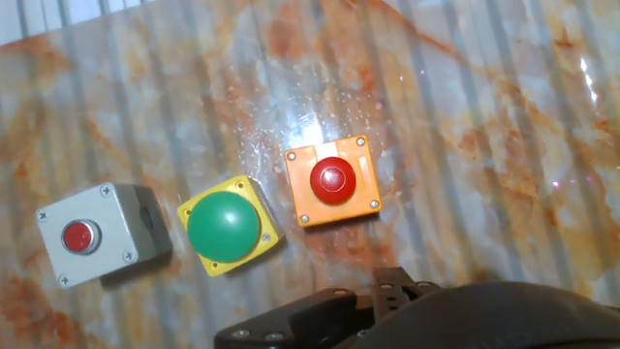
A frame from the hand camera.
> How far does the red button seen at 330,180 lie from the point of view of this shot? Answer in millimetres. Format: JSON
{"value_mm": 376}
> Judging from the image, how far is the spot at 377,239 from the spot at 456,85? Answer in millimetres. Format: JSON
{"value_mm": 184}
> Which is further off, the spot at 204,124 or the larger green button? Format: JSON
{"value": "spot at 204,124"}
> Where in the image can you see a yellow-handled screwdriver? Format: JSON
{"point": null}
